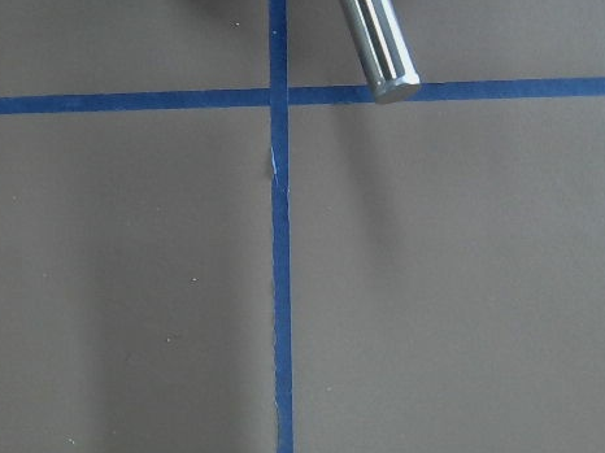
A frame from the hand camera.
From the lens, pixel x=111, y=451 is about 0.36m away.
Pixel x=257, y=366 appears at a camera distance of 0.35m.
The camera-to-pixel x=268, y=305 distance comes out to 0.35m.
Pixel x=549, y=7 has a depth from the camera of 0.34m.
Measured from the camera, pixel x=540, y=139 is 0.34m away.
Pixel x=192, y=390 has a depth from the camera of 0.35m.
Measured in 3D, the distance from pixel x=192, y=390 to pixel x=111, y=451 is 0.06m.
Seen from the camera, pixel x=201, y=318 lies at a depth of 0.35m.
